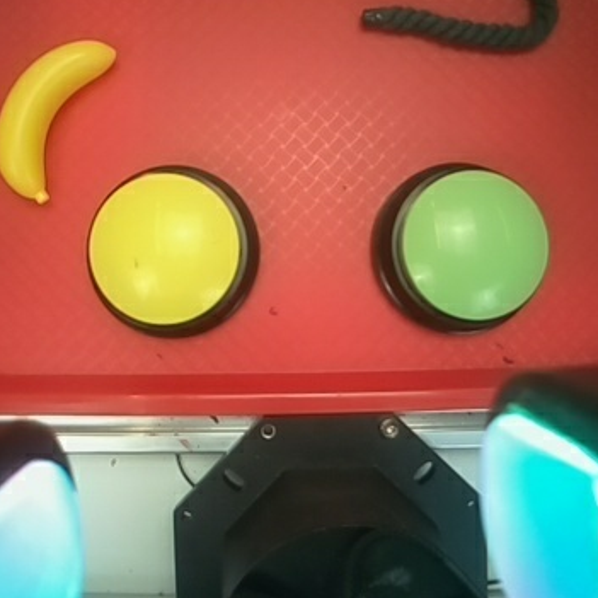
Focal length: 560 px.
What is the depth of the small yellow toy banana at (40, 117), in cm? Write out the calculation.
True span ≈ 8.2 cm
Edges: (8, 186), (78, 41)
Span in pixels = √((78 − 8)² + (186 − 41)²) = 161 px
Depth = focal length × true span / span in pixels = 560 × 8.2 / 161 = 28.5 cm
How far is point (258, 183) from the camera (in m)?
0.295
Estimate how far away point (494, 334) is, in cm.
28.9
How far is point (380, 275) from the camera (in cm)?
28.9
